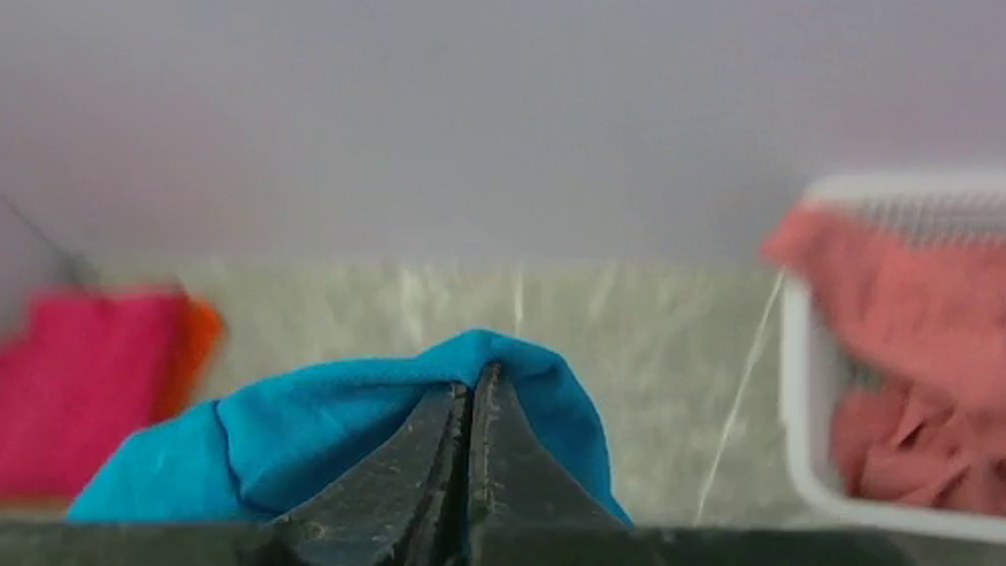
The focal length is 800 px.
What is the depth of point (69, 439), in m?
0.719
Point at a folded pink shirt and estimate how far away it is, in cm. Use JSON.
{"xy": [53, 391], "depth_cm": 76.5}
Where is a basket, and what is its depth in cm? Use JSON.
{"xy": [972, 189], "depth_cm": 57.9}
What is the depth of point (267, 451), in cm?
13.2
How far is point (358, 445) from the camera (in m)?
0.134
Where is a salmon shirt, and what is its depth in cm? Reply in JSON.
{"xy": [972, 350], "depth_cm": 54.2}
